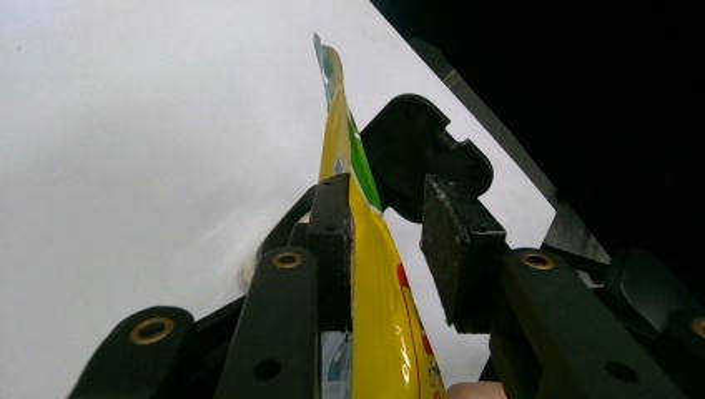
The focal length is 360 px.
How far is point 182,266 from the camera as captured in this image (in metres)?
0.26

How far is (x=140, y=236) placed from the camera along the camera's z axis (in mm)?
250

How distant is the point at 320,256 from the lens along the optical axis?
0.263 feet

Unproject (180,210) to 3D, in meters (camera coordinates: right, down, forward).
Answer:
(-0.128, 0.008, 0.267)

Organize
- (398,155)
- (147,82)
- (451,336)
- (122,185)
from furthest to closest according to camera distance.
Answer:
(451,336)
(147,82)
(122,185)
(398,155)

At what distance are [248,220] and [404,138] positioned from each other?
0.488 ft

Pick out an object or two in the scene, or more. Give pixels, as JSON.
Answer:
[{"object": "bag", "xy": [333, 125]}]

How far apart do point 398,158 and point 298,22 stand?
0.24 meters

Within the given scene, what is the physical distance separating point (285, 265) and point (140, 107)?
26.8 centimetres

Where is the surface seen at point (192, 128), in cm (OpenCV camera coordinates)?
(-13.0, -5.8, 29.2)

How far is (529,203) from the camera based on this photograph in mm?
444

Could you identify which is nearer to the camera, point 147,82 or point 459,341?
point 147,82

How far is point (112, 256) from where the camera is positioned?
23.9 cm

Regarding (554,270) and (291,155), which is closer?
(554,270)

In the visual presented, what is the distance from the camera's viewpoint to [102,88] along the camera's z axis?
0.27 meters

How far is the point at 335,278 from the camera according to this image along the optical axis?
8.1cm

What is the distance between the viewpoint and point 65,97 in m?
0.26

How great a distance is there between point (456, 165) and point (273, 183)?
16.5 cm
